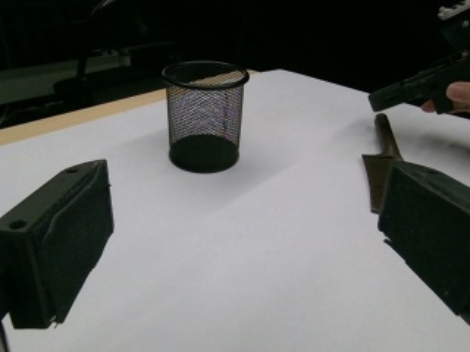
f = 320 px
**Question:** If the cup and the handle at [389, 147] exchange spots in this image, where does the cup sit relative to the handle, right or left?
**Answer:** right

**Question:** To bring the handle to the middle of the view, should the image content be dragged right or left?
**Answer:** left

